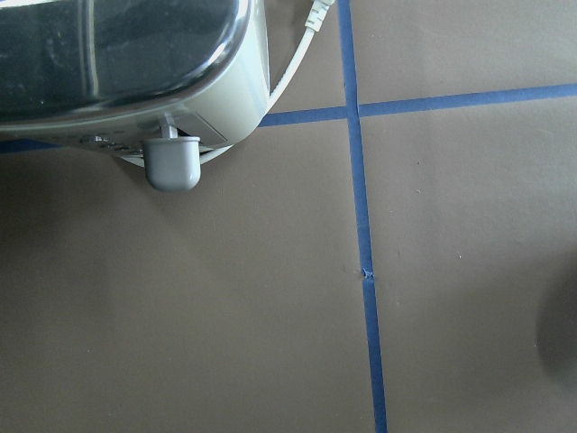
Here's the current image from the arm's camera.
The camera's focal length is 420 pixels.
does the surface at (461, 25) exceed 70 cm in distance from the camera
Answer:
Nope.
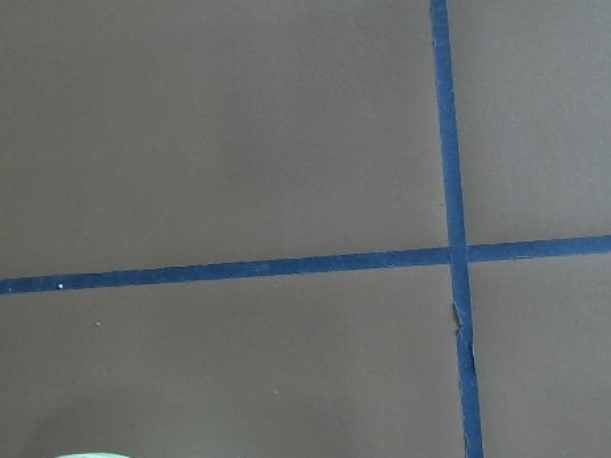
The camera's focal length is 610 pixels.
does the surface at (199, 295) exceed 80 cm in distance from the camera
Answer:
Nope.
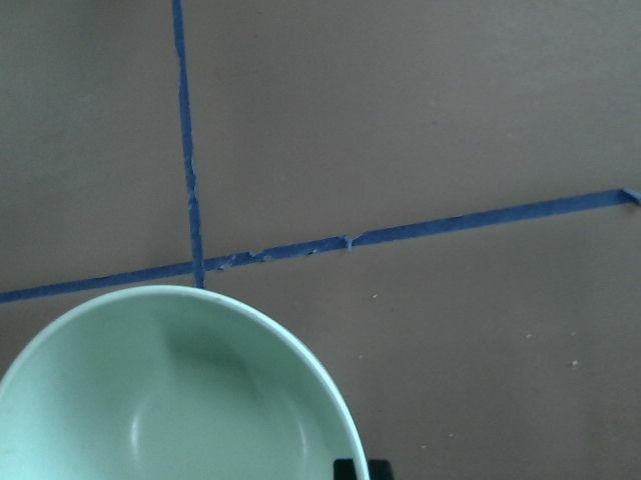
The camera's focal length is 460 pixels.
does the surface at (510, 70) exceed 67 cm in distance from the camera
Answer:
Nope.
